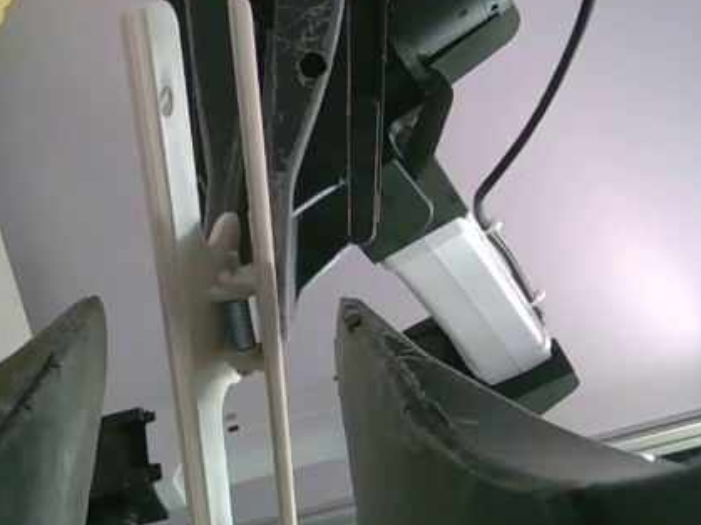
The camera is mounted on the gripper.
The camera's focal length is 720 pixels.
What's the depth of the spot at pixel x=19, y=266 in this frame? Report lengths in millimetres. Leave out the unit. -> 804
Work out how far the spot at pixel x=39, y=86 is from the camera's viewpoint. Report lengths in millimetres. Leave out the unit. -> 764
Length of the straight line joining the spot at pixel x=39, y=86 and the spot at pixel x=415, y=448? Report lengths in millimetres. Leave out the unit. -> 801
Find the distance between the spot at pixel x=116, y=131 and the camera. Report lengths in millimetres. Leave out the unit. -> 793
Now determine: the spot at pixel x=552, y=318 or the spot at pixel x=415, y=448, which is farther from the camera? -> spot at pixel x=552, y=318
